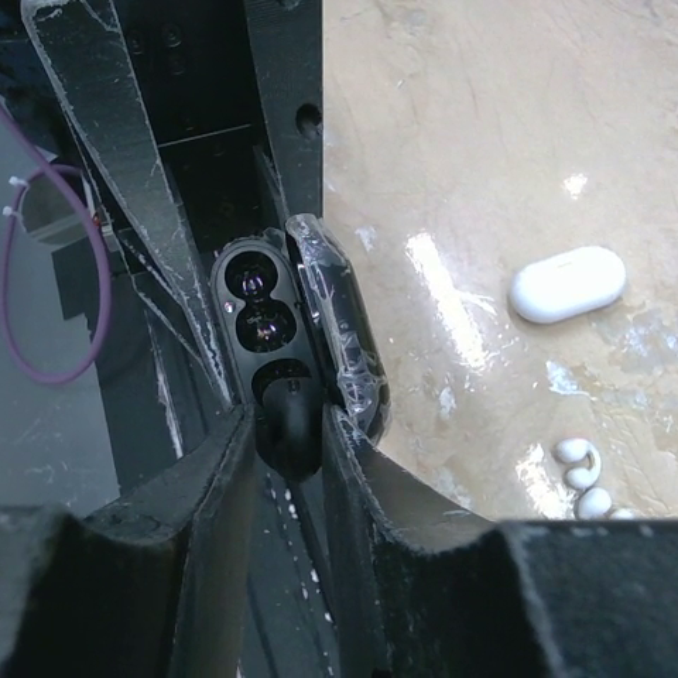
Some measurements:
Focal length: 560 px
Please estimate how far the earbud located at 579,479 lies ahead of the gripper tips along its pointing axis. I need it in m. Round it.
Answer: 0.06 meters
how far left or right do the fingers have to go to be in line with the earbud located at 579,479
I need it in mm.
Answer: 162 millimeters to the right
